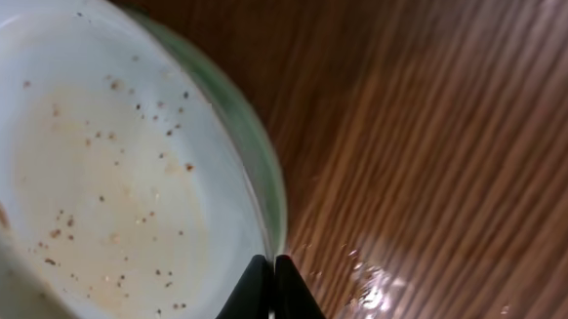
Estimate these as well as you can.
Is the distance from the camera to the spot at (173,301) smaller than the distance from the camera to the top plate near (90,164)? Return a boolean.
False
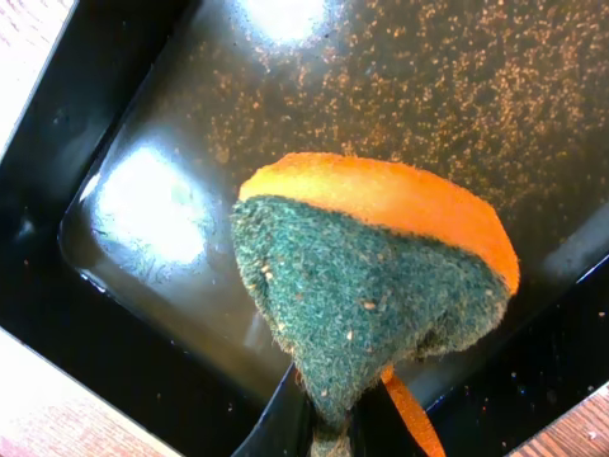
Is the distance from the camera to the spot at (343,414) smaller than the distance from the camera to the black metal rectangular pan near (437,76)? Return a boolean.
True
